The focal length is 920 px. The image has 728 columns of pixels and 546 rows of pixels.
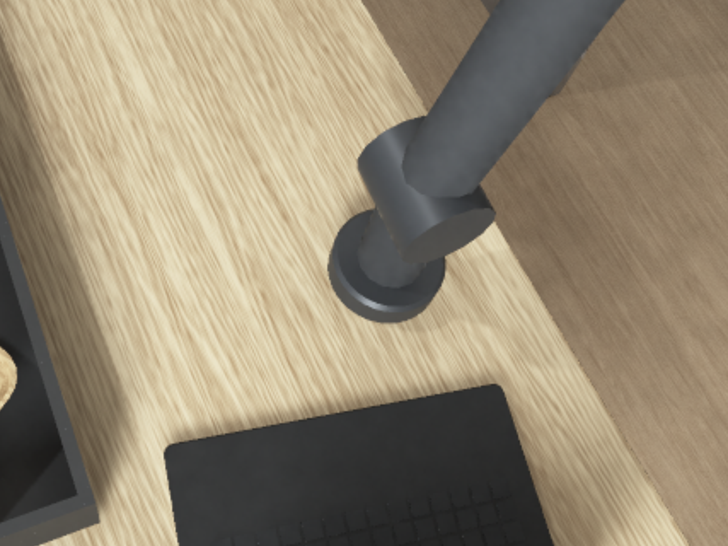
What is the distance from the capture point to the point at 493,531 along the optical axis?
0.80 m

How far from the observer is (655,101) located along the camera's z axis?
204.2 centimetres

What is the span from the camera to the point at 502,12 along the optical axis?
58.3cm

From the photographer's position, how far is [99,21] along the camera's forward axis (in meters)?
0.96

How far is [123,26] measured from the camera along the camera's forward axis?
0.96 metres

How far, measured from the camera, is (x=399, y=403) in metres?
0.83

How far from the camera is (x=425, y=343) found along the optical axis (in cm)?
87.6
